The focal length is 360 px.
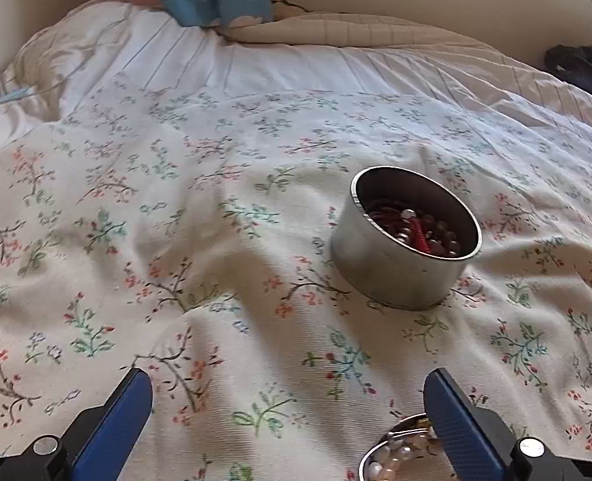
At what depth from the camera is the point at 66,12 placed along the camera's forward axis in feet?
2.220

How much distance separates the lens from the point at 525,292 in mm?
233

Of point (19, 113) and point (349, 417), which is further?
point (19, 113)

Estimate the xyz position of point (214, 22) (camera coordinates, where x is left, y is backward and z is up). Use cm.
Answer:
(20.0, -77.0, 56.4)

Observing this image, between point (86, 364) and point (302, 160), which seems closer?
point (86, 364)

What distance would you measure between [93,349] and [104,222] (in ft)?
0.347

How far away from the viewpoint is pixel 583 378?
0.175m

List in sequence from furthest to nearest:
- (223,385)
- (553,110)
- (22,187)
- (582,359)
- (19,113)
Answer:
(553,110) > (19,113) > (22,187) > (582,359) > (223,385)

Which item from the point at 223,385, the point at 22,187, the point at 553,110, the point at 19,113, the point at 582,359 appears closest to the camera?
the point at 223,385

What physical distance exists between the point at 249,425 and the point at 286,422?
0.87 inches

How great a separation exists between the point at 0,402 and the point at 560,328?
0.363 meters

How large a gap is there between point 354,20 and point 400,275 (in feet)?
2.831

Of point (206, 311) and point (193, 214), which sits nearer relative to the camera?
point (206, 311)

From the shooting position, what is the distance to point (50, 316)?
185 millimetres

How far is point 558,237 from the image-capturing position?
0.245m

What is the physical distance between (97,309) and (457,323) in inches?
9.54

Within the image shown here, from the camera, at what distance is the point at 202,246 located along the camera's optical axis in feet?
0.807

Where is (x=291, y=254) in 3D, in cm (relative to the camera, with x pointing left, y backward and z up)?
(0.3, -22.9, -0.9)

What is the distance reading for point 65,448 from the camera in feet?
0.194

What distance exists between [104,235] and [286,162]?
16.7cm

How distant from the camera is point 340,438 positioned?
0.500 feet

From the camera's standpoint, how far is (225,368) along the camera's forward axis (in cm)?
16.1

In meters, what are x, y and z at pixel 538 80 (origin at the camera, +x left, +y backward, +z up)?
(-0.579, -0.643, 0.398)
